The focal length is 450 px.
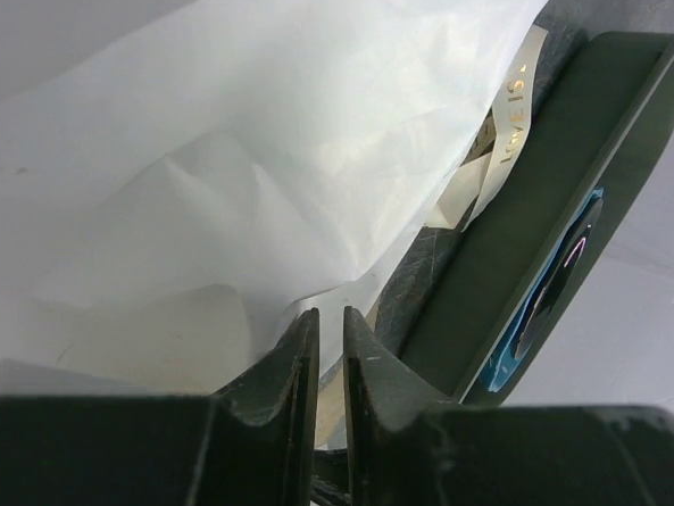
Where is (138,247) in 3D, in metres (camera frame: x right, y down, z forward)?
(-0.059, -0.002, 0.131)

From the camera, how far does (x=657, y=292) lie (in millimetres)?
789

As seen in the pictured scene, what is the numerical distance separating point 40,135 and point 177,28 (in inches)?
1.66

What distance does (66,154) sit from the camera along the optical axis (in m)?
0.11

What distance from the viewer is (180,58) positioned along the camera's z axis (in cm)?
11.5

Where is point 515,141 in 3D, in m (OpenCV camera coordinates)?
(0.105, -0.065, 0.261)

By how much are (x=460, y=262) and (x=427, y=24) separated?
194mm

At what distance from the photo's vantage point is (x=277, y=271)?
167 millimetres

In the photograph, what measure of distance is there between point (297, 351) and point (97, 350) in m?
0.07

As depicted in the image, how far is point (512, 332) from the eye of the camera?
0.31 metres

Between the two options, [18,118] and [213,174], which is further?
[213,174]

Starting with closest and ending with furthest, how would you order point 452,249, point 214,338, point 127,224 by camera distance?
point 127,224 → point 214,338 → point 452,249

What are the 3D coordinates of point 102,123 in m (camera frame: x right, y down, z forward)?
(-0.059, -0.033, 0.112)

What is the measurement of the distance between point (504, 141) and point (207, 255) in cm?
18.7

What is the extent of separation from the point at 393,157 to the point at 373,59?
0.126ft

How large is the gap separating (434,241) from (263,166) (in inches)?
7.05

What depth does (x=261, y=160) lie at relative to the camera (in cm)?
14.9

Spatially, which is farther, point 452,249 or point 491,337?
point 452,249

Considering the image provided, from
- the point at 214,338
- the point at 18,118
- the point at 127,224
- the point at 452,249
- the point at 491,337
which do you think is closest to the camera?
the point at 18,118

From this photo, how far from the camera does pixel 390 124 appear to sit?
6.89 inches

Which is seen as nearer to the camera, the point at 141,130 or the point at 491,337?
the point at 141,130

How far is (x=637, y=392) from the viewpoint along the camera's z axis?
0.80m

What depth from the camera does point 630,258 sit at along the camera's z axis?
81.2 cm
